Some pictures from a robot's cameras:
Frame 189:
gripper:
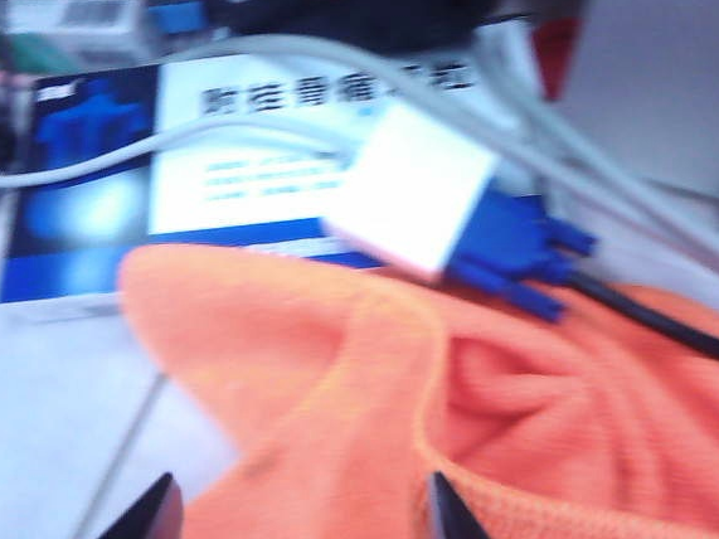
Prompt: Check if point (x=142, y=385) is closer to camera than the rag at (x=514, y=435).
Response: Nope

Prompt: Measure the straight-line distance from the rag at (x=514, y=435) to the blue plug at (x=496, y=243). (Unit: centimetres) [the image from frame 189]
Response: 5.5 cm

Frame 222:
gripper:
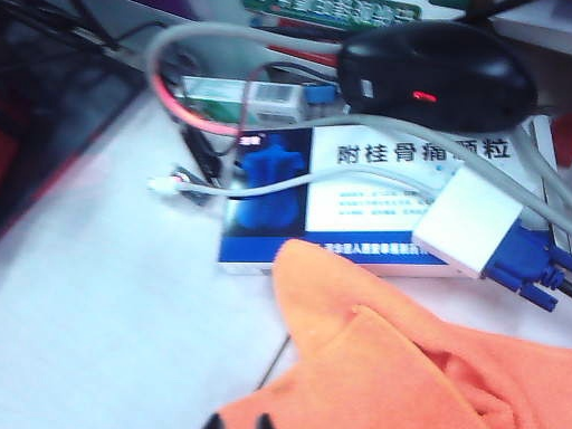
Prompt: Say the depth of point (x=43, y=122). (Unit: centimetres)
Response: 40.6 cm

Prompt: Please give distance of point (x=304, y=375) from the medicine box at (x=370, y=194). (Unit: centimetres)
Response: 11.0 cm

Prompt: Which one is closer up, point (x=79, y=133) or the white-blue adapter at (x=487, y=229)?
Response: The white-blue adapter at (x=487, y=229)

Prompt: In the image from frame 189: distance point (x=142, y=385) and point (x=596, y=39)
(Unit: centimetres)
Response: 18.1 cm

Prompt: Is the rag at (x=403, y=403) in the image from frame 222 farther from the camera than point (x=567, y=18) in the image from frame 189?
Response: Yep

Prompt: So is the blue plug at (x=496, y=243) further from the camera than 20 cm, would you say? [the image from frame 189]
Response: Nope

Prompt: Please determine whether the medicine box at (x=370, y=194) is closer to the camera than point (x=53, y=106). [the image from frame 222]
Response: Yep

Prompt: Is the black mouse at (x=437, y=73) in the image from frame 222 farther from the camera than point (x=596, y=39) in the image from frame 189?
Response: Yep

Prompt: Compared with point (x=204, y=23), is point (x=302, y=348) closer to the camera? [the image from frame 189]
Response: Yep

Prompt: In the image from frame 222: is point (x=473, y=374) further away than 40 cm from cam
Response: Nope

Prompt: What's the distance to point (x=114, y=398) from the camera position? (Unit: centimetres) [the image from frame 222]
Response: 30.5 cm

